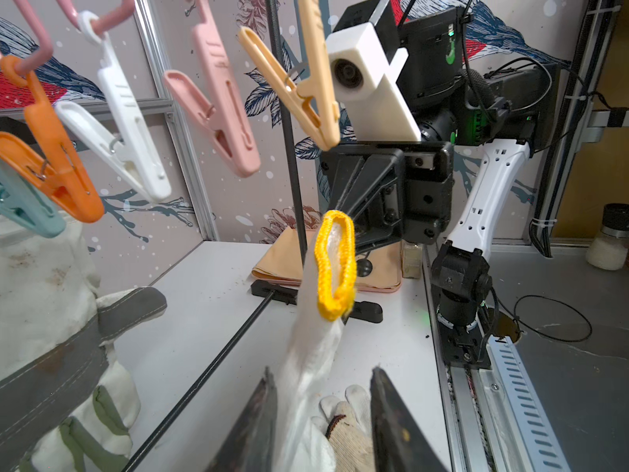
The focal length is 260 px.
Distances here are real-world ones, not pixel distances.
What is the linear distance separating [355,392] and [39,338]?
371 millimetres

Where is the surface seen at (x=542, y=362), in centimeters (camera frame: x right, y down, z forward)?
(36.8, 19.0, 42.2)

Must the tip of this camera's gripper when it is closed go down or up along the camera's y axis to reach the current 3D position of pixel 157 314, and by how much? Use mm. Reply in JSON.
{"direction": "down", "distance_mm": 33}

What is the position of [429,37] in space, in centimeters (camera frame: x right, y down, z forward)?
(9.2, -15.0, 20.8)

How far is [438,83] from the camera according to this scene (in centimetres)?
22.3

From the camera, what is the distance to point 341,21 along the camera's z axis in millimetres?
159

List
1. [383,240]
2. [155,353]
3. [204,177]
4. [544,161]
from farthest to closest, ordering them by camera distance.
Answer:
[204,177]
[544,161]
[155,353]
[383,240]

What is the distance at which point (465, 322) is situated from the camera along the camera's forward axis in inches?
18.40

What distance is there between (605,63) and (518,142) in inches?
13.11

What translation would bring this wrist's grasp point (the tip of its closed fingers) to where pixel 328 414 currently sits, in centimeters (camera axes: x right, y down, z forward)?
(1.8, 19.2, 29.1)

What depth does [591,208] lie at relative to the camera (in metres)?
0.641

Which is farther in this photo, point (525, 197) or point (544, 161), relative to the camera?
point (525, 197)

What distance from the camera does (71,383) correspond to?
24.4cm

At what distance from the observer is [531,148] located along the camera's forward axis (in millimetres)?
440

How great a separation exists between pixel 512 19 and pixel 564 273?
528 millimetres

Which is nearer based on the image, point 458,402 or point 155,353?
point 458,402

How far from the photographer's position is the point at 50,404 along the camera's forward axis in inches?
8.99

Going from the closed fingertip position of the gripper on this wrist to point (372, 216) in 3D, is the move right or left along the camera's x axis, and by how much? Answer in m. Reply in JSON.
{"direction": "right", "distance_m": 0.043}

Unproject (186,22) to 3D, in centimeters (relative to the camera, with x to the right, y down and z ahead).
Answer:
(-33.8, -52.9, 69.8)

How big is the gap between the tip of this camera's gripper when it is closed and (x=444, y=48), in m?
0.247

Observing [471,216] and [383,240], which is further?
[471,216]

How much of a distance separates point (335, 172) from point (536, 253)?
2.351 feet

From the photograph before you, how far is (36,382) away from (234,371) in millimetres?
294

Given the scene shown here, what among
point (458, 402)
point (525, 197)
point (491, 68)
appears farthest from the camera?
point (525, 197)

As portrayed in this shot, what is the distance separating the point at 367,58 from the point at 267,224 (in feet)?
2.641

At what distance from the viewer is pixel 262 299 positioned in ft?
2.078

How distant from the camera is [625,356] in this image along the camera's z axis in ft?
1.358
